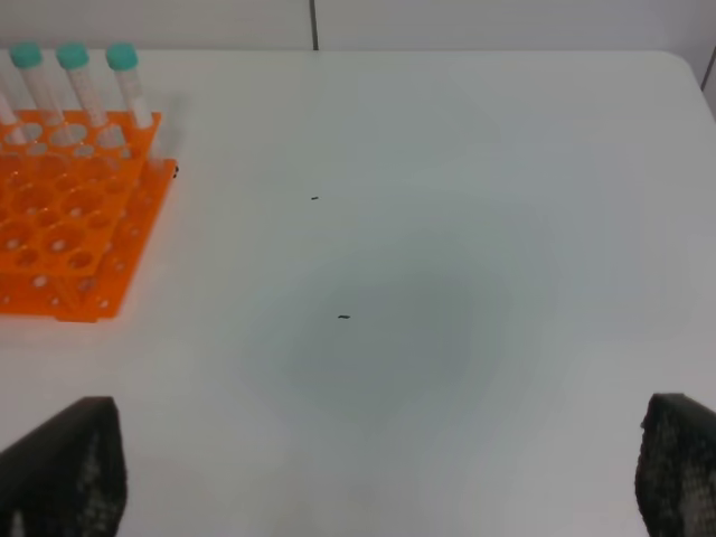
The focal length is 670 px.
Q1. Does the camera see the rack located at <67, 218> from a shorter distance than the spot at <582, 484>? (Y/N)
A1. N

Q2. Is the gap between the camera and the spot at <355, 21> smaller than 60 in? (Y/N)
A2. Y

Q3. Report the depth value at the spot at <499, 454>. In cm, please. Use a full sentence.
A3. The depth of the spot at <499, 454> is 39.2 cm.

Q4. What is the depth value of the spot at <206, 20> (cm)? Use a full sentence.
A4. From where the picture was taken, the spot at <206, 20> is about 68.2 cm away.

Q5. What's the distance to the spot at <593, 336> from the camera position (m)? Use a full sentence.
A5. In camera coordinates, the spot at <593, 336> has a depth of 0.444 m.

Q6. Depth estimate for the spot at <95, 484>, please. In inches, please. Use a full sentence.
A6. The spot at <95, 484> is at a depth of 4.2 in.

